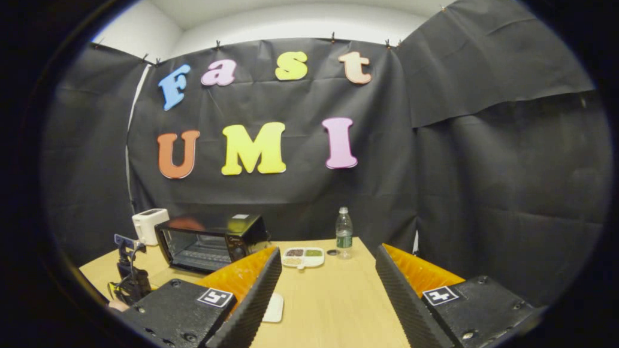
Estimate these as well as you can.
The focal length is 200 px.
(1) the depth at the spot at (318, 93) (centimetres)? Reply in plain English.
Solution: Around 100.3 cm.
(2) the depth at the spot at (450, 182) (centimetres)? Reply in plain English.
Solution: Around 69.2 cm.
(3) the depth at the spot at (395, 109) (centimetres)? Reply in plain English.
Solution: Around 98.9 cm.
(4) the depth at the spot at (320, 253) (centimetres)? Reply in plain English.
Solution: Around 68.1 cm.
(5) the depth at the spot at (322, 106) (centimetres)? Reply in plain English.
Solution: Around 99.9 cm.
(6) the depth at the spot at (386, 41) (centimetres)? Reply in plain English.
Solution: Around 104.8 cm.
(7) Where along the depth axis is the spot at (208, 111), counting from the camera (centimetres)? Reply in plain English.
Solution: I'd say 95.9 cm.
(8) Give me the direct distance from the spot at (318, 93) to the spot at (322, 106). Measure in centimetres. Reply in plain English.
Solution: It's about 10.4 cm.
